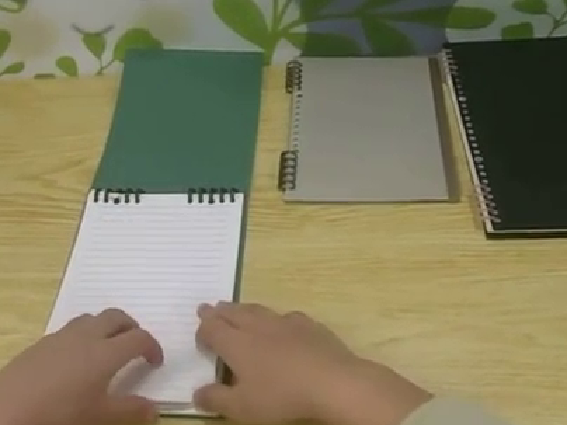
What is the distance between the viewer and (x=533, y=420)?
0.484 meters

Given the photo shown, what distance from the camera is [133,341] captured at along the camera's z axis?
48.8cm

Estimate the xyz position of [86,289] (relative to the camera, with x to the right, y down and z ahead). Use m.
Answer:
(-0.159, 0.068, 0.577)

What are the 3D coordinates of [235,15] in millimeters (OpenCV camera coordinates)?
(-49, -222, 692)

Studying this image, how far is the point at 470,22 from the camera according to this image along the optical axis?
0.697 m

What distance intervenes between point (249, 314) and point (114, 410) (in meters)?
0.107

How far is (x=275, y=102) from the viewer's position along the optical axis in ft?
2.291

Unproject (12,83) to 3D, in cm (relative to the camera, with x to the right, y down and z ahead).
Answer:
(-30.6, -16.1, 77.3)

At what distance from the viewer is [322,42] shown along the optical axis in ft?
2.388

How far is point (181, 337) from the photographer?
536 mm

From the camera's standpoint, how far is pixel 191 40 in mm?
727

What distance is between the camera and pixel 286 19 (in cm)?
69.2

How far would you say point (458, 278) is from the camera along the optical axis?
0.560 metres

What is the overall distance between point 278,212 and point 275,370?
20.3cm
